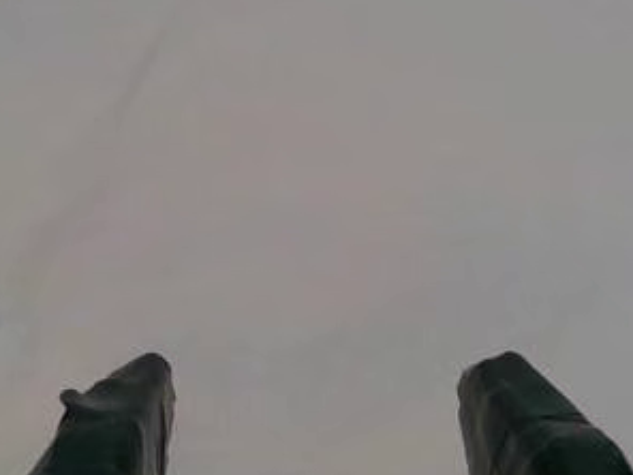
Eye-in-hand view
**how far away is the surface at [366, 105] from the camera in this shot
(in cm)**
45.9

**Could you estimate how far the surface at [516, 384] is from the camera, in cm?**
9.7

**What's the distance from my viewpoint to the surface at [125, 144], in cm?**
43.1

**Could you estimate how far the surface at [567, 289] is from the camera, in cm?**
32.0

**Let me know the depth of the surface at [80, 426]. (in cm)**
7.9

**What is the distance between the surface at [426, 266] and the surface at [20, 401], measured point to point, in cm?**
15.6

